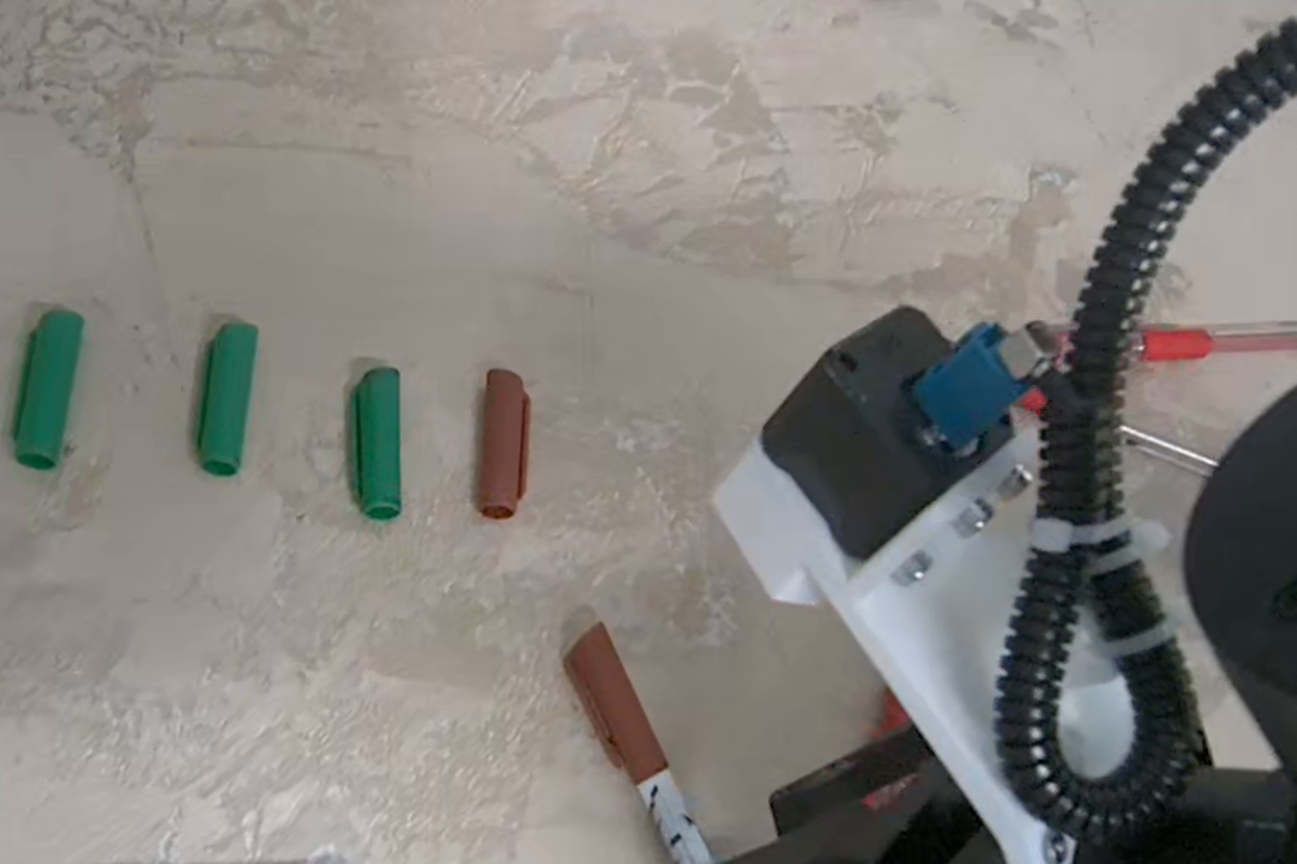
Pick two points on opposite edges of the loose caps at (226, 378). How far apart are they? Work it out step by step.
Real span ≈ 4.3 cm
Edges: (214, 474), (235, 320)
Span in the image = √((235 − 214)² + (474 − 320)²) = 155 px
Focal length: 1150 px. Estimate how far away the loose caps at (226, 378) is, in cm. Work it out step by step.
Depth = focal length × real span ÷ span in the image = 1150 × 4.3 ÷ 155 = 31.9 cm
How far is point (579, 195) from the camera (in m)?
0.39
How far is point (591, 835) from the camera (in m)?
0.31
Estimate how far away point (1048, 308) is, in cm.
41.4
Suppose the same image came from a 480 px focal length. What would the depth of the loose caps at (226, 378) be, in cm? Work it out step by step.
Depth = focal length × real span ÷ span in the image = 480 × 4.3 ÷ 155 = 13.3 cm
